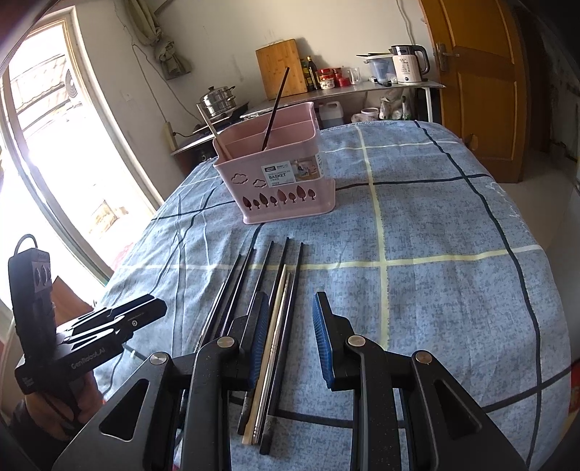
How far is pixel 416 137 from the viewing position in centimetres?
39.9

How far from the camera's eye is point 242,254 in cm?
30.2

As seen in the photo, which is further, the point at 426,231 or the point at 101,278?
the point at 101,278

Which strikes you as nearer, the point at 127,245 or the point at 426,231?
the point at 426,231

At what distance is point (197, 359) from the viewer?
0.217 feet

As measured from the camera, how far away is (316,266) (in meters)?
0.248

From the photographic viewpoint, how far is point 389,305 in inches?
7.26

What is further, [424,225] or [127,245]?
[127,245]

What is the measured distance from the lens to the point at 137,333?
0.249m

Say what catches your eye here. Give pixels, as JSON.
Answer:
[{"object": "tall arched white-framed window", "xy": [69, 152]}]

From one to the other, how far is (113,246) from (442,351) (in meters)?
3.420

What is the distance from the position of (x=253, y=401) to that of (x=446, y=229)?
0.892 feet

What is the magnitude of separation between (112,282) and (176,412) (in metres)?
0.477

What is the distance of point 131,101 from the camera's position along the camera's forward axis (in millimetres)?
1002

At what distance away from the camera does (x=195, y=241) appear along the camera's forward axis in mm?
354

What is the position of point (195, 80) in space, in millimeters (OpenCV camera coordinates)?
(-776, -1359, 1376)

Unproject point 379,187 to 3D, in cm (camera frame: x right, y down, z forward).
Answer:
(13.8, -8.5, 31.1)

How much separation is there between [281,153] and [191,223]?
0.254 m
